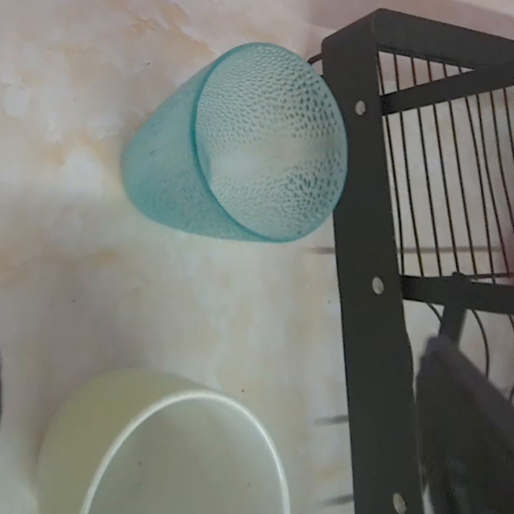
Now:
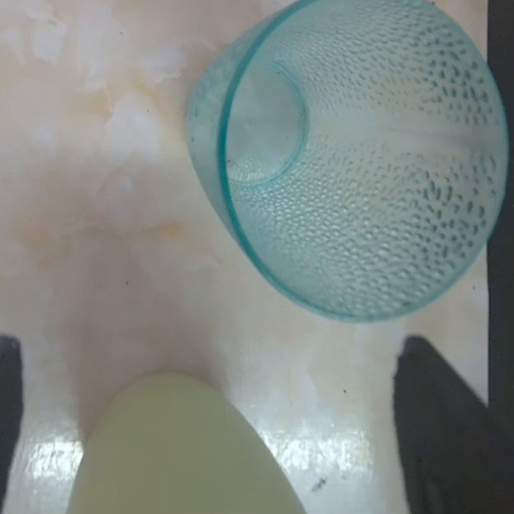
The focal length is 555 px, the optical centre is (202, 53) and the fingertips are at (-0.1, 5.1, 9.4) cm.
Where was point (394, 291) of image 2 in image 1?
[289, 233]
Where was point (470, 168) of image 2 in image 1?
[326, 162]
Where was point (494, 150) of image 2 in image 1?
[340, 146]
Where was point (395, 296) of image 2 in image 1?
[292, 230]
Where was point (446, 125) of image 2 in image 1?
[310, 141]
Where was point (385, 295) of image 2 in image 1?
[284, 235]
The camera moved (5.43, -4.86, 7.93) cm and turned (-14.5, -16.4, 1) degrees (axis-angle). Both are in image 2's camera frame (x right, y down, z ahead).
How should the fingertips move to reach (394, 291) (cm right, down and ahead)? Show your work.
Match in image 1: (289, 233)
Lens distortion: small
Without the rotation = (289, 233) rotated by (14.5, 16.4, -1) degrees = (458, 92)
Shift in y = 92 - 291 = -199 px
Pixels from centre = 92 - 53 = 39 px
Depth = (focal length * move down - pixels from centre * move ahead) / shift = (555 * (-4.86) - 39 * 7.93) / (-199) = (-2697.3 - 309.27) / (-199) = -3006.57 / (-199) = 15.1 cm
Right of the camera ≈ 5.2 cm
Down from the camera ≈ 6.1 cm
From the fingertips = (right, down, depth) - fingertips = (5.2, 6.1, 15.1) - (-0.1, 5.1, 9.4) = (5.3, 1.0, 5.7) cm
If I closed now, would that point be between the fingertips? no
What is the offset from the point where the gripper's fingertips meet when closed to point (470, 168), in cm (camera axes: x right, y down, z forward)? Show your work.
Match in image 1: (326, 162)
Lens distortion: small
Without the rotation = (326, 162) rotated by (14.5, 16.4, -1) degrees = (507, 20)
Shift in y = 20 - 168 = -148 px
Pixels from centre = 20 - 53 = -33 px
Depth = (focal length * move down - pixels from centre * move ahead) / shift = (555 * (-4.86) - (-33) * 7.93) / (-148) = (-2697.3 - (-261.69)) / (-148) = -2435.61 / (-148) = 16.5 cm
Right of the camera ≈ 8.0 cm
Down from the camera ≈ 3.2 cm
From the fingertips = (right, down, depth) - fingertips = (8.0, 3.2, 16.5) - (-0.1, 5.1, 9.4) = (8.1, -1.9, 7.1) cm
If I closed now, would that point be between the fingertips? no
